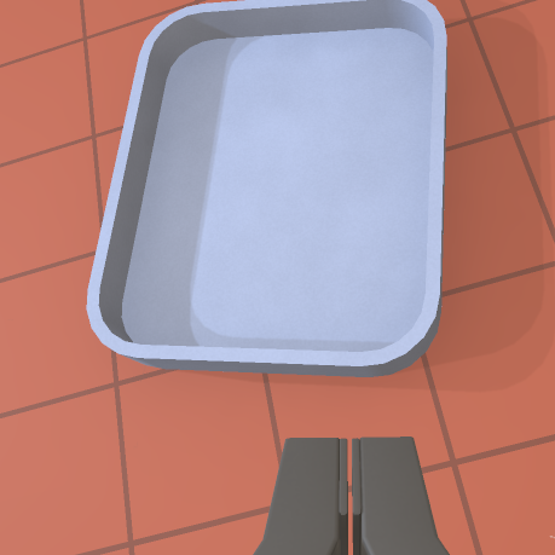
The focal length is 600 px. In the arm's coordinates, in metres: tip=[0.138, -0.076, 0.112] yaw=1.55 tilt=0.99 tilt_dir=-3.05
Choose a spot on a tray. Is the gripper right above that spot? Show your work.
Tray: pixel (279, 191)
Spot straight below the gripper: (383, 475)
Gap right in the picture ~ -0.032 m
Gap up in the picture ~ 0.087 m
Picture right, in the arm's axes = (cos(yaw), sin(yaw)) = (cos(1.55), sin(1.55)) = (0.021, 1.000)
Picture up, in the arm's axes = (-sin(yaw), cos(yaw)) = (-1.000, 0.021)
Move = gap right * picture right + gap up * picture up = -0.032 * (0.021, 1.000) + 0.087 * (-1.000, 0.021) = (-0.088, -0.030) m
Goal = tip + move = (0.138, -0.076) + (-0.088, -0.030) = (0.050, -0.106) m
Distance to move = sqrt((-0.088)**2 + (-0.030)**2) = 0.093 m
Lined up (within 0.02 m)? 0.093 >= 0.02, so no
